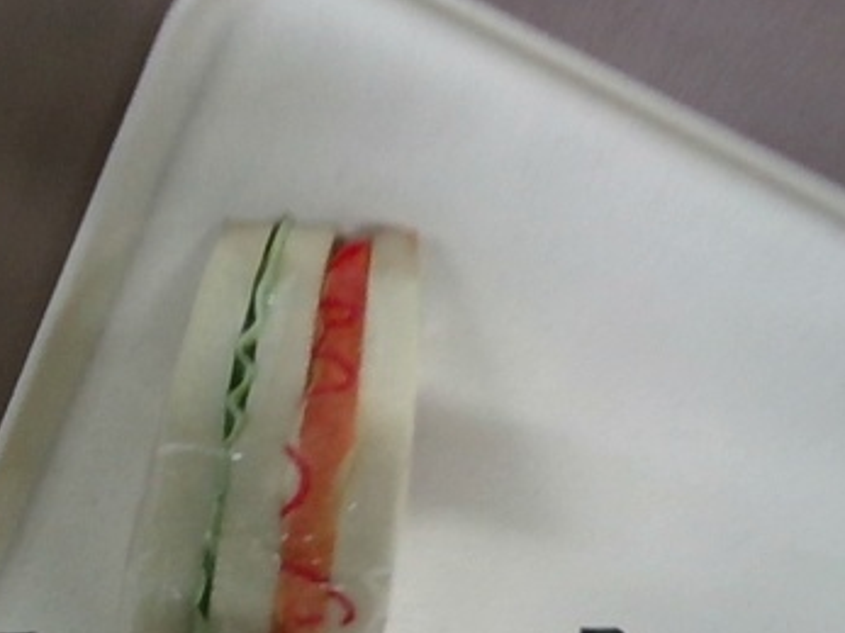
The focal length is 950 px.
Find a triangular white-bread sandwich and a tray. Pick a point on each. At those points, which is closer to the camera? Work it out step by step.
Triangular white-bread sandwich: at (276, 529), depth ≈ 18.4 cm
Tray: at (753, 478), depth ≈ 25.1 cm
Depths: 18.4 < 25.1
Answer: triangular white-bread sandwich
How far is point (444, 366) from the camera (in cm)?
23.8
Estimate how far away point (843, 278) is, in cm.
23.9
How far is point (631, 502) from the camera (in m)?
0.251
